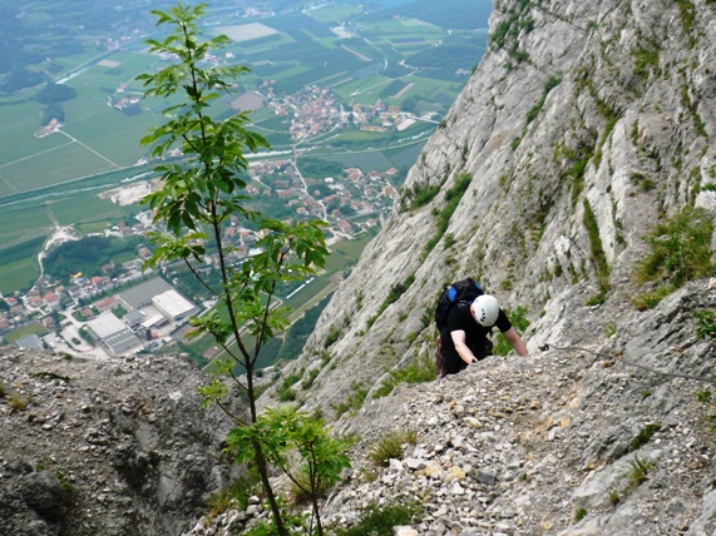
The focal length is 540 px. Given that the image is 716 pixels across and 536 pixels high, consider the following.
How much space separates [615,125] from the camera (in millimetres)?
18357

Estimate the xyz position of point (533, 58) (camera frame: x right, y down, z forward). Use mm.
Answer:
(12965, -15527, 40023)

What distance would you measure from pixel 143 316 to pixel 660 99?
238 ft

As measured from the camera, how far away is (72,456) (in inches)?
340

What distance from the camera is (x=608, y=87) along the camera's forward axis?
67.1ft

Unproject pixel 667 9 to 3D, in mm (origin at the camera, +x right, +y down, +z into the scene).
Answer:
(10767, -9007, 18936)

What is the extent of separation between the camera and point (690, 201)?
1173 cm

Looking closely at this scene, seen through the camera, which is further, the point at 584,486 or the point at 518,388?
the point at 518,388

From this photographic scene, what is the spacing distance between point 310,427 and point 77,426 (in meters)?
6.42

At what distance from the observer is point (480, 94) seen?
44.9 metres

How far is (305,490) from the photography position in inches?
282

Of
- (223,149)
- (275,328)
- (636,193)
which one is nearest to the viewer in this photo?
(223,149)

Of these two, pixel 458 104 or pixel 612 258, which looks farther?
pixel 458 104

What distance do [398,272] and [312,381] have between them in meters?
8.72

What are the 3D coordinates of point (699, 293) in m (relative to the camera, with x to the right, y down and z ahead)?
(4.58, 0.35, 7.33)

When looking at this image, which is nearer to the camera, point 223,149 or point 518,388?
point 223,149

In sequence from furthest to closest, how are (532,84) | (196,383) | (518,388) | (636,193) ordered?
(532,84)
(636,193)
(196,383)
(518,388)

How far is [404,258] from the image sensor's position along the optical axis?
35.3 m

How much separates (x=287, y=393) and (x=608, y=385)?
2728cm

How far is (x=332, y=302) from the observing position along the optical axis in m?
46.1

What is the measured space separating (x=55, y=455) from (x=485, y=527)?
22.1 feet

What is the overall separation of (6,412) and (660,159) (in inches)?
638

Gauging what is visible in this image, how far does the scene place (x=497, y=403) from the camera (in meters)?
8.39
